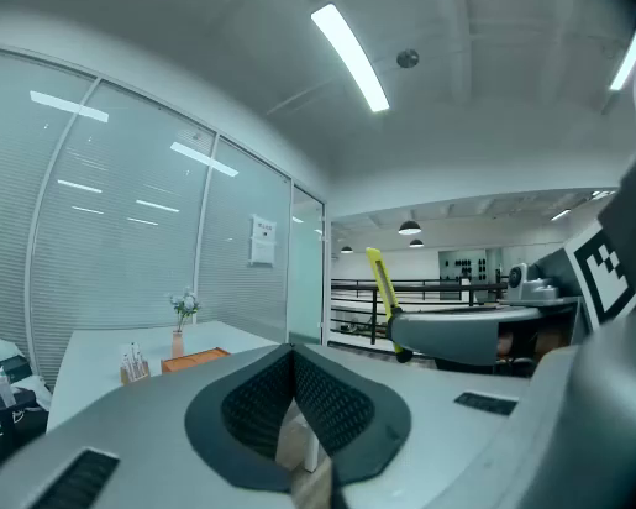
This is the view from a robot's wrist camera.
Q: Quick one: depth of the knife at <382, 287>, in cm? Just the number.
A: 15.5
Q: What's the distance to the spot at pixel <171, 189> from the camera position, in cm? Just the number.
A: 107.6
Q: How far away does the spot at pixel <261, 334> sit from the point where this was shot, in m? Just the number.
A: 1.805
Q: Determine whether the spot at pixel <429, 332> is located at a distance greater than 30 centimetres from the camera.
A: Nope
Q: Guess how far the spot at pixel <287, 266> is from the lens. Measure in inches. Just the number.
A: 87.7
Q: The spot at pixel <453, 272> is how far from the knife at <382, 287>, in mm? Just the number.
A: 5009
